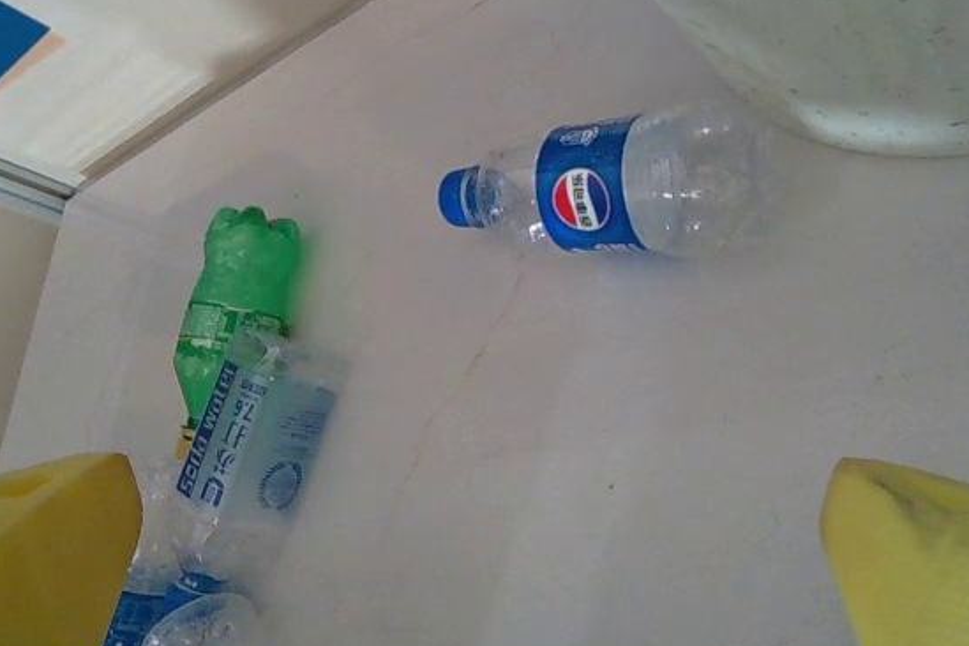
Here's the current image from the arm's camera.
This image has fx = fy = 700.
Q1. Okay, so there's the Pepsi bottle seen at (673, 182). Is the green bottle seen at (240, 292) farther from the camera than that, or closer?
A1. farther

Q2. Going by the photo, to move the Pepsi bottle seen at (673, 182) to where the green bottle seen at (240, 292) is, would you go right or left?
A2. left

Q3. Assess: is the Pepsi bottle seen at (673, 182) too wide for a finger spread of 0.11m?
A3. no

